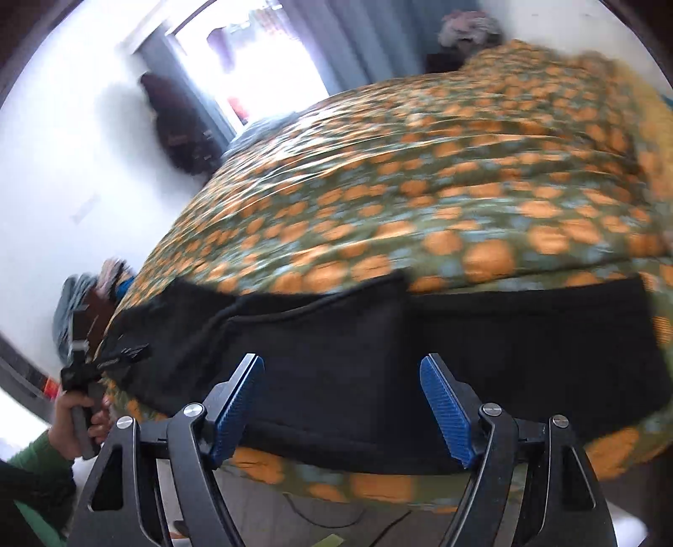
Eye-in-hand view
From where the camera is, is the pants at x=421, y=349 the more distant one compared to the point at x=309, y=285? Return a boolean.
false

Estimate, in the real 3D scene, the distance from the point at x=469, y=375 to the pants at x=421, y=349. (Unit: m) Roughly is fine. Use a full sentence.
The vector from the point at x=469, y=375 to the pants at x=421, y=349 has a length of 0.05 m.

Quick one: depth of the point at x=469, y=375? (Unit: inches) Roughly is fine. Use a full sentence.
In camera coordinates, the point at x=469, y=375 has a depth of 7 in.

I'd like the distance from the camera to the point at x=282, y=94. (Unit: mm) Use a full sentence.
The range from the camera to the point at x=282, y=94 is 2266 mm.

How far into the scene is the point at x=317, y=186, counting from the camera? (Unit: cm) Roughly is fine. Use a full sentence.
The point at x=317, y=186 has a depth from the camera of 48 cm.

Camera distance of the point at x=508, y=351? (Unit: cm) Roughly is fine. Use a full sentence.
The estimated depth of the point at x=508, y=351 from the camera is 16 cm.

